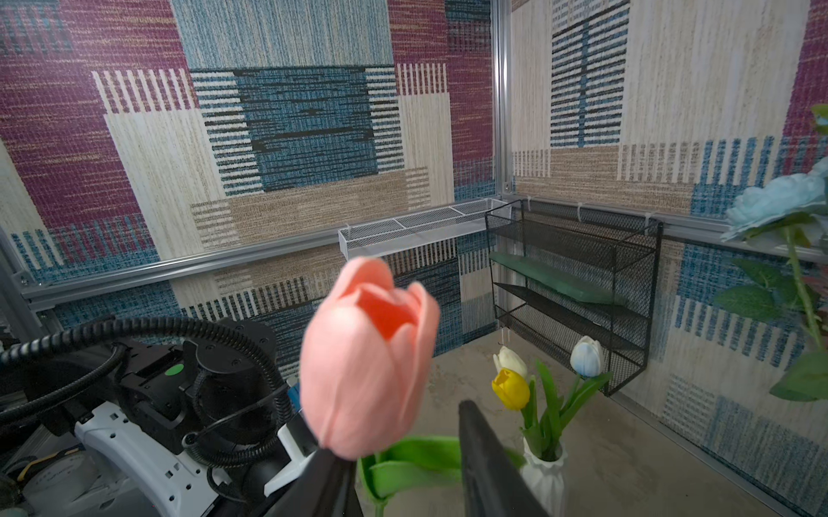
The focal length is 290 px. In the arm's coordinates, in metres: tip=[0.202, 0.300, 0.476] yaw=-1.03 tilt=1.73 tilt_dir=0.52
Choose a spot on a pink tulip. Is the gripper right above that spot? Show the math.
Pink tulip: at (363, 404)
Going straight down, the gripper lands at: (411, 421)
Error right in the image ≈ -0.009 m
Error up in the image ≈ -0.019 m (measured parallel to the ground, though from here the point appears above the landing spot)
Image right, in the arm's axes = (cos(yaw), sin(yaw)) = (cos(-1.03), sin(-1.03)) = (0.515, -0.857)
Image up, in the arm's axes = (-sin(yaw), cos(yaw)) = (0.857, 0.515)
Move = error right · image right + error up · image up = -0.009 · (0.515, -0.857) + (-0.019) · (0.857, 0.515) = (-0.021, -0.002) m
Goal = tip + move = (0.202, 0.300) + (-0.021, -0.002) = (0.181, 0.298) m
Length of the move = √((-0.021)² + (-0.002)²) = 0.021 m
Lined up (within 0.02 m)? 0.021 ≥ 0.02, so no
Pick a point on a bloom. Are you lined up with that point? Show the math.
Bloom: at (588, 352)
Going straight down, the gripper lands at: (411, 421)
Error right in the image ≈ 0.192 m
Error up in the image ≈ 0.221 m
Image right, in the arm's axes = (cos(yaw), sin(yaw)) = (cos(-1.03), sin(-1.03)) = (0.515, -0.857)
Image up, in the arm's axes = (-sin(yaw), cos(yaw)) = (0.857, 0.515)
Move = error right · image right + error up · image up = 0.192 · (0.515, -0.857) + 0.221 · (0.857, 0.515) = (0.288, -0.051) m
Goal = tip + move = (0.202, 0.300) + (0.288, -0.051) = (0.490, 0.249) m
Length of the move = √(0.288² + (-0.051)²) = 0.292 m
Lined up (within 0.02 m)? 0.292 ≥ 0.02, so no
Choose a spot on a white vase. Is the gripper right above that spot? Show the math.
White vase: at (541, 474)
Going straight down, the gripper lands at: (411, 421)
Error right in the image ≈ 0.134 m
Error up in the image ≈ 0.200 m (measured parallel to the ground, though from here the point appears below the landing spot)
Image right, in the arm's axes = (cos(yaw), sin(yaw)) = (cos(-1.03), sin(-1.03)) = (0.515, -0.857)
Image up, in the arm's axes = (-sin(yaw), cos(yaw)) = (0.857, 0.515)
Move = error right · image right + error up · image up = 0.134 · (0.515, -0.857) + 0.200 · (0.857, 0.515) = (0.240, -0.012) m
Goal = tip + move = (0.202, 0.300) + (0.240, -0.012) = (0.442, 0.288) m
Length of the move = √(0.240² + (-0.012)²) = 0.240 m
Lined up (within 0.02 m)? 0.240 ≥ 0.02, so no
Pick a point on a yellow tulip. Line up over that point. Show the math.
Yellow tulip: at (510, 386)
Going straight down, the gripper lands at: (411, 421)
Error right in the image ≈ 0.088 m
Error up in the image ≈ 0.178 m
Image right, in the arm's axes = (cos(yaw), sin(yaw)) = (cos(-1.03), sin(-1.03)) = (0.515, -0.857)
Image up, in the arm's axes = (-sin(yaw), cos(yaw)) = (0.857, 0.515)
Move = error right · image right + error up · image up = 0.088 · (0.515, -0.857) + 0.178 · (0.857, 0.515) = (0.198, 0.016) m
Goal = tip + move = (0.202, 0.300) + (0.198, 0.016) = (0.400, 0.316) m
Length of the move = √(0.198² + 0.016²) = 0.199 m
Lined up before moving (within 0.02 m)? 0.199 ≥ 0.02, so no
